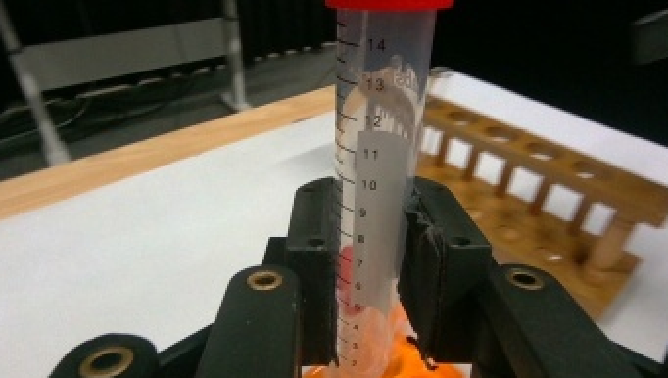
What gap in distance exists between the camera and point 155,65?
5.407 ft

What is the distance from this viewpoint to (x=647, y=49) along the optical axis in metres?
0.242

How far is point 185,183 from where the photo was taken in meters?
0.373

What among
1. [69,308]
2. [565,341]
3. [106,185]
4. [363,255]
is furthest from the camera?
[106,185]

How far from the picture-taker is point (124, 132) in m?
1.710

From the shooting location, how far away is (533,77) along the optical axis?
42.04 inches

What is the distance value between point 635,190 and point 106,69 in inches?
66.79

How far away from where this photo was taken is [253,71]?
2.308 meters

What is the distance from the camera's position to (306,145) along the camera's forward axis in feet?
1.433

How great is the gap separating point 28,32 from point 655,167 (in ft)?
6.219

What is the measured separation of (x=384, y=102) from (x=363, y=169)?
0.012 metres

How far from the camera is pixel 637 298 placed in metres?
0.285

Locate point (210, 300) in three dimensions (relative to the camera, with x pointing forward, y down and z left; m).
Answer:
(0.268, 0.071, 0.079)

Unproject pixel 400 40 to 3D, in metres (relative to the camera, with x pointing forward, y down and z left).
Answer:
(0.069, -0.024, -0.011)

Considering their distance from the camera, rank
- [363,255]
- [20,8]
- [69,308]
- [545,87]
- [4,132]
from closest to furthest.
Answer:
[363,255] < [69,308] < [545,87] < [20,8] < [4,132]

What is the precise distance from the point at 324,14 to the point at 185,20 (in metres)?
0.920

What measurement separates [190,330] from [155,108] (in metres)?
1.854

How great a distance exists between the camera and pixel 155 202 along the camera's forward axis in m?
0.349

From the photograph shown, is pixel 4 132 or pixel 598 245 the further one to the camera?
pixel 4 132

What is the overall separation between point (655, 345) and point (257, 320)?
29.1 centimetres

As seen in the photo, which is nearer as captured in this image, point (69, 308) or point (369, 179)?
point (369, 179)

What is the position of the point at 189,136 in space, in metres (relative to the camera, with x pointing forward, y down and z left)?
(0.483, -0.060, 0.165)

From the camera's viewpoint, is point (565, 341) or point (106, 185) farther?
point (106, 185)
